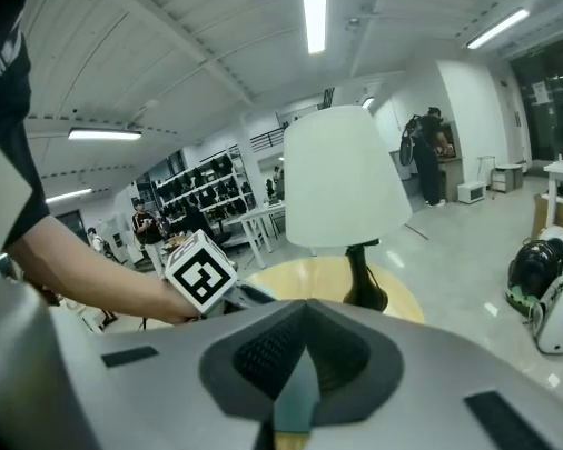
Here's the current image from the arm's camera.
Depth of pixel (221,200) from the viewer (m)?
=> Maybe 3.275 m.
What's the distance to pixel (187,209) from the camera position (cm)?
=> Around 316.0 cm.
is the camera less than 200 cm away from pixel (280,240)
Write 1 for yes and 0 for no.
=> 0
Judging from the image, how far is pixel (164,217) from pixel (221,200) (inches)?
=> Straight line: 64.0 in.
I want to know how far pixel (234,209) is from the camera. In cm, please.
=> Its depth is about 329.5 cm.
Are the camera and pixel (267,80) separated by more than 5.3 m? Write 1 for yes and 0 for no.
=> 0
